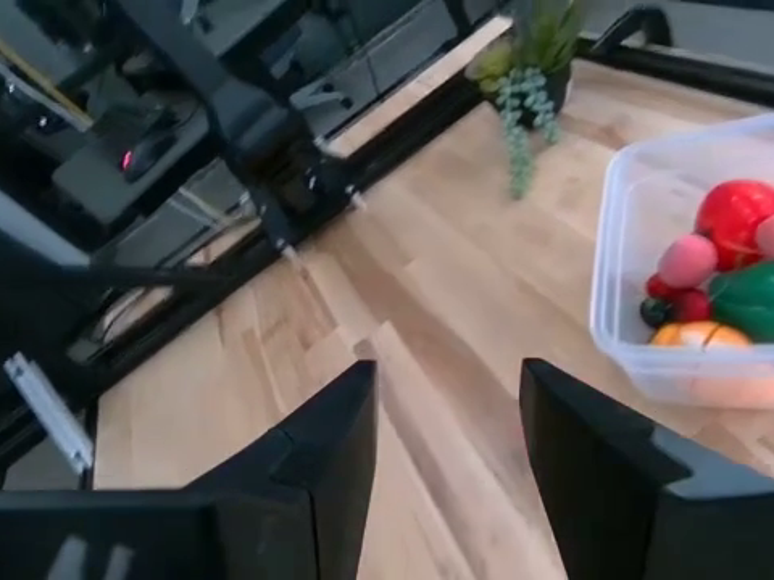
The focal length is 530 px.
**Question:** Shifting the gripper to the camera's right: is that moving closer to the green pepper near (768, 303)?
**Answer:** yes

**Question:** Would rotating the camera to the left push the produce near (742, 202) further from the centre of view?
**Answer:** yes

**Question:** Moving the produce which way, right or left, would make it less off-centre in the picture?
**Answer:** left

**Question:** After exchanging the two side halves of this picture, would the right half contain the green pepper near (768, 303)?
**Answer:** no

